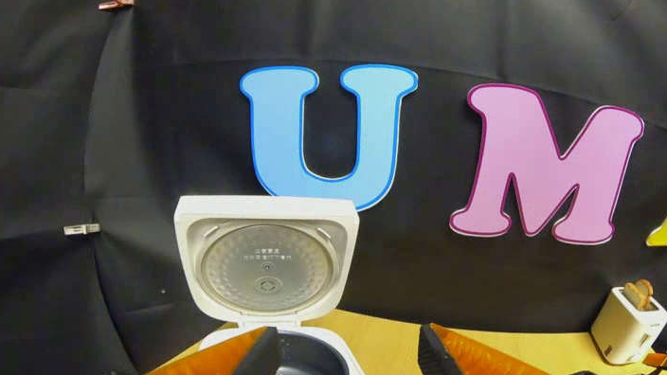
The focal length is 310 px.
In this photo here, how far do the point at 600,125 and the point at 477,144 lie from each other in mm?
245

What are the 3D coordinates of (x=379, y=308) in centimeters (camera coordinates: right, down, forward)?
(10.8, 33.2, 67.4)

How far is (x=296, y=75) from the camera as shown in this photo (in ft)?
1.73

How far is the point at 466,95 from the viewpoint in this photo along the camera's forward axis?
0.45m

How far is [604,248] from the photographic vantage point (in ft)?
1.41

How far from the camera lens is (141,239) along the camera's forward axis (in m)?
0.73

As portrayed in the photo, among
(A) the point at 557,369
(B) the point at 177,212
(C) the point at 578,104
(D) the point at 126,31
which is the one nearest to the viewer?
(B) the point at 177,212

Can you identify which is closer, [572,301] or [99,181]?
[572,301]

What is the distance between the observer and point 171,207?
738 millimetres

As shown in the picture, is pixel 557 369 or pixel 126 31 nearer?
pixel 557 369

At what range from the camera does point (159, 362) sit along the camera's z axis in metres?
0.72

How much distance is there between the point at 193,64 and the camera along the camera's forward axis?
590 mm

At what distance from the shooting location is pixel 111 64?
2.024ft

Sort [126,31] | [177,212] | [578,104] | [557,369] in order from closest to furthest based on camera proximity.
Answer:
1. [177,212]
2. [578,104]
3. [557,369]
4. [126,31]

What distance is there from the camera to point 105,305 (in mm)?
616

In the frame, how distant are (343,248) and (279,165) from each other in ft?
0.85

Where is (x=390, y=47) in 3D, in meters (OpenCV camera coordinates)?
(0.096, -0.277, 0.469)

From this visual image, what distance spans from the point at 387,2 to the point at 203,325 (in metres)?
1.11

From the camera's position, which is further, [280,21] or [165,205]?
[165,205]

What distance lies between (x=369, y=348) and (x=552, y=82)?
727 mm

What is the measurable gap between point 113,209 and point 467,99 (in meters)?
0.90

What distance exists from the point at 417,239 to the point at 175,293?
73.9 cm

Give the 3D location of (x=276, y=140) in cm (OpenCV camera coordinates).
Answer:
(-11.3, -10.5, 58.2)
